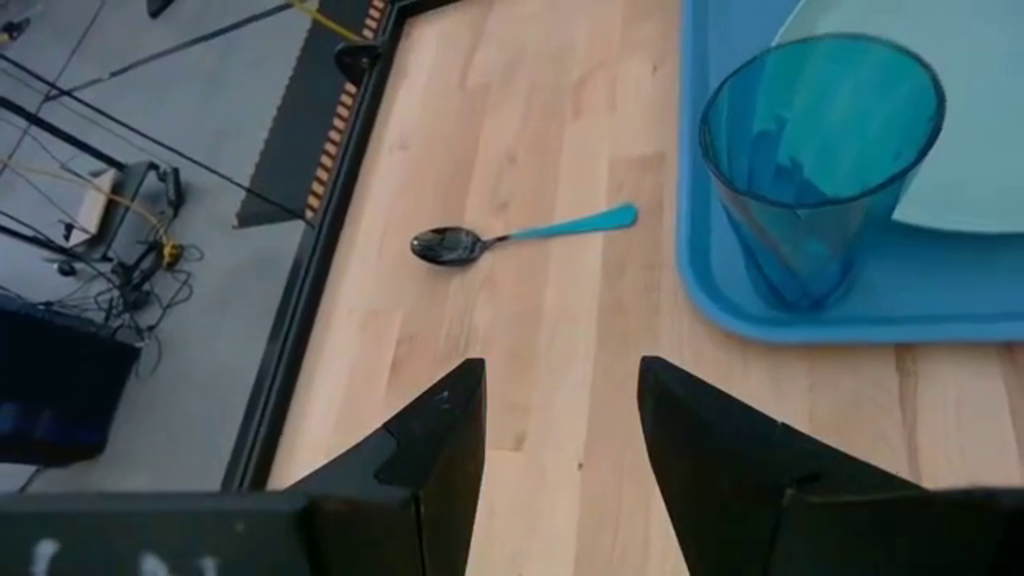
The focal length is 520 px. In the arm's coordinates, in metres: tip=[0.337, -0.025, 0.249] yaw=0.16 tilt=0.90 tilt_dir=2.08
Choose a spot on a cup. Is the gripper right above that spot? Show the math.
Cup: pixel (823, 117)
Where the gripper would land: (699, 502)
Offset right in the image ≈ 0.098 m
Offset up in the image ≈ 0.160 m
Image right, in the arm's axes = (cos(yaw), sin(yaw)) = (cos(0.16), sin(0.16)) = (0.987, 0.159)
Image up, in the arm's axes = (-sin(yaw), cos(yaw)) = (-0.159, 0.987)
Move = offset right × image right + offset up × image up = 0.098 × (0.987, 0.159) + 0.160 × (-0.159, 0.987) = (0.071, 0.174) m
Target = tip + move = (0.337, -0.025) + (0.071, 0.174) = (0.408, 0.149) m
Length of the move = √(0.071² + 0.174²) = 0.188 m
Lined up (within 0.02 m)? 0.188 ≥ 0.02, so no
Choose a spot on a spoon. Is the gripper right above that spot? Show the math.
Spoon: pixel (450, 245)
Where the gripper would land: (699, 502)
Offset right in the image ≈ -0.178 m
Offset up in the image ≈ 0.218 m
Image right, in the arm's axes = (cos(yaw), sin(yaw)) = (cos(0.16), sin(0.16)) = (0.987, 0.159)
Image up, in the arm's axes = (-sin(yaw), cos(yaw)) = (-0.159, 0.987)
Move = offset right × image right + offset up × image up = -0.178 × (0.987, 0.159) + 0.218 × (-0.159, 0.987) = (-0.210, 0.187) m
Target = tip + move = (0.337, -0.025) + (-0.210, 0.187) = (0.127, 0.162) m
Length of the move = √((-0.210)² + 0.187²) = 0.281 m
Lined up (within 0.02 m)? 0.281 ≥ 0.02, so no
